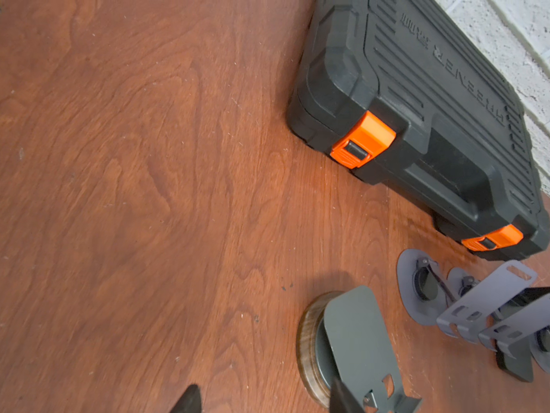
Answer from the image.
Prompt: offset fingertips→the orange latch located at (x=371, y=135), gripper frame, all three axes
Response: Right by 9.6 cm, up by 6.0 cm and forward by 19.7 cm.

Prompt: To reach the black tool case located at (x=389, y=62), how far do I go left or right, up or down, forward or back?
Response: Right by 11.6 cm, up by 11.8 cm and forward by 23.4 cm.

